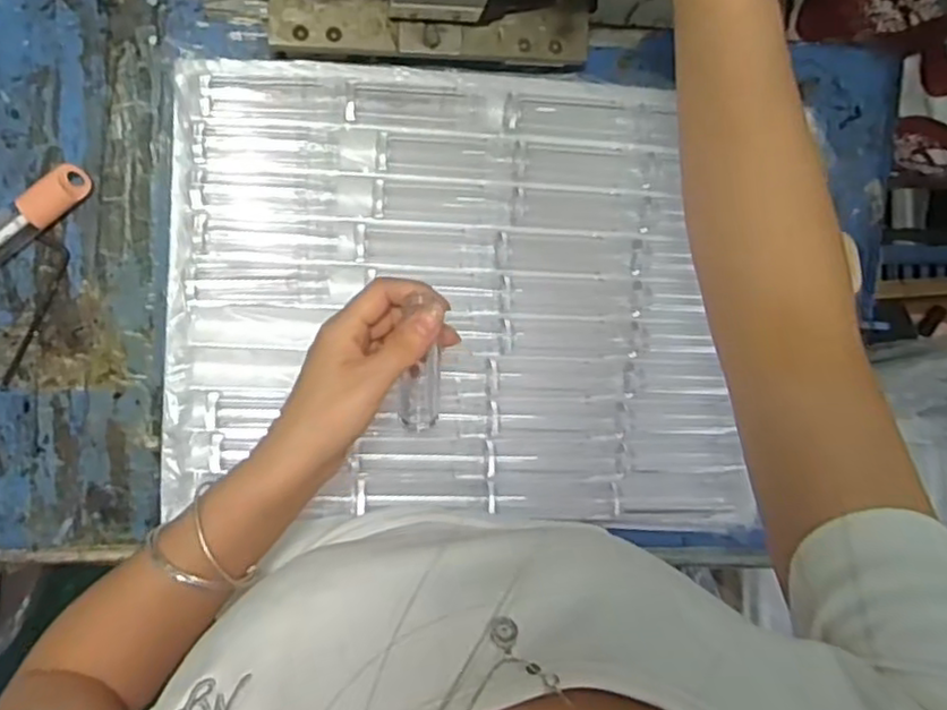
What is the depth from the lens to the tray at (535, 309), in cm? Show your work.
Edges: (160, 425), (735, 425)
Physical size across the line of sight ≈ 38.2 cm
Size in the image = 735 - 160 = 575 px
Focal length ≈ 740 px
Distance from the camera = focal length * physical size / size in the image = 740 * 38.2 / 575 = 49.2 cm
